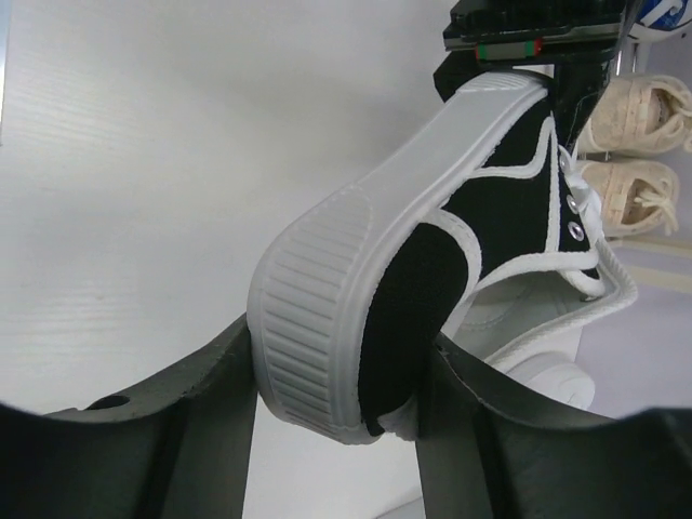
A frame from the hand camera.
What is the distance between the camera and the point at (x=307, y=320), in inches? Approx. 4.3 inches.
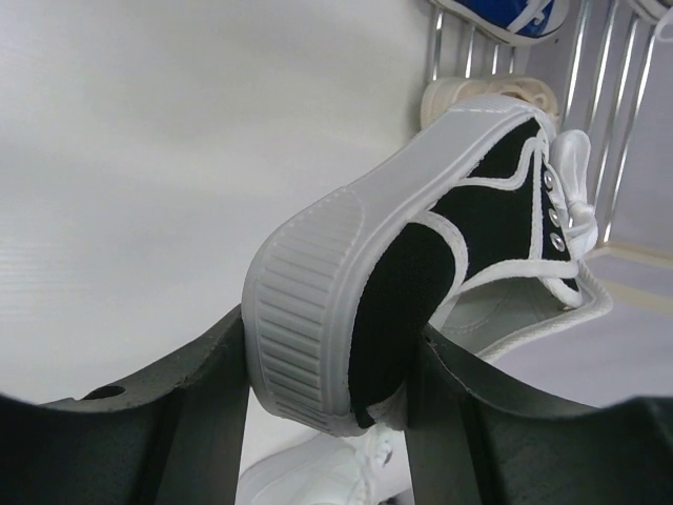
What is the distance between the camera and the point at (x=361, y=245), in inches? Approx. 4.5 inches.
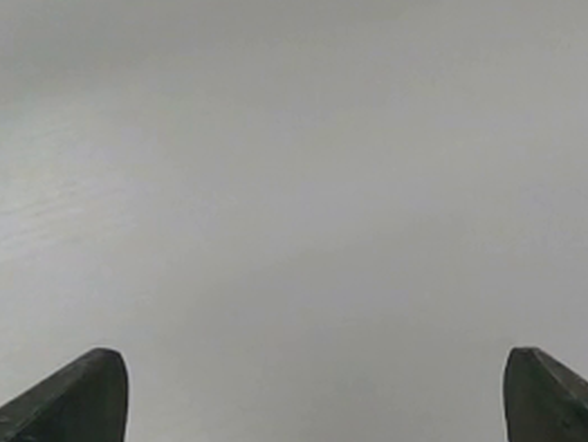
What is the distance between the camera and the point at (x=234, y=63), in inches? Approx. 15.3 inches.
